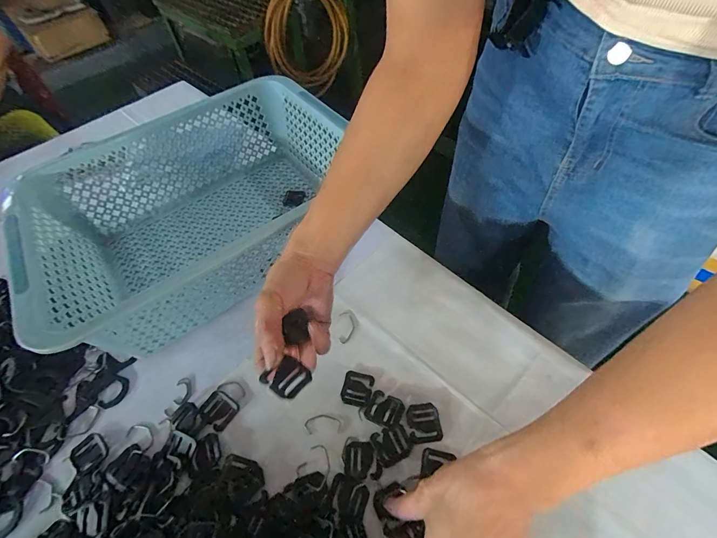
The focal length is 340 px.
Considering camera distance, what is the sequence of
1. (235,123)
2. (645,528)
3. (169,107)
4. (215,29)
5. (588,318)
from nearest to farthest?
(645,528), (588,318), (235,123), (169,107), (215,29)

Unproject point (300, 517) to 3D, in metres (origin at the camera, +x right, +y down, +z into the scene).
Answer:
(-0.049, 0.212, 0.294)

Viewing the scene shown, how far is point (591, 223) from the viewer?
406 millimetres

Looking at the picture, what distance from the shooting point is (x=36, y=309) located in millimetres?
311

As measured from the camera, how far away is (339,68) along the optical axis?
61.00 inches

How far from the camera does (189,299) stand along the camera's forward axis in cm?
42.9

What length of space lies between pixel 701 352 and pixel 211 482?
1.247 ft

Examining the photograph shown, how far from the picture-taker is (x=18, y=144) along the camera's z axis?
77.9 centimetres

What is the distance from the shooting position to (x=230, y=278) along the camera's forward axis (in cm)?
45.1

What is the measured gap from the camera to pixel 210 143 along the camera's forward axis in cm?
53.2

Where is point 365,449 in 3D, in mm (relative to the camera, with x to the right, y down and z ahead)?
(7, 171, 327)

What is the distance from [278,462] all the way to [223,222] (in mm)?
342

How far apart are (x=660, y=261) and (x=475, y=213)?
22.9cm

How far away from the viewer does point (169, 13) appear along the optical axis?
1958mm

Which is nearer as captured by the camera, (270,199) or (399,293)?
(399,293)

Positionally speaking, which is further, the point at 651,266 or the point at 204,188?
the point at 204,188

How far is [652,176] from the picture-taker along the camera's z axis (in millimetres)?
348

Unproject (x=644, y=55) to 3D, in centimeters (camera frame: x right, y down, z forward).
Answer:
(23.8, -17.7, 28.6)

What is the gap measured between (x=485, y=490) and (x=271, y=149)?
55.5 centimetres

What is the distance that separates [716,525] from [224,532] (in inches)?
15.75

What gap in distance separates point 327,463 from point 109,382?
0.854ft

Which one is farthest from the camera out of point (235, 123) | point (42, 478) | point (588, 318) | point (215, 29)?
point (215, 29)

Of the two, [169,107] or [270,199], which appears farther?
[169,107]
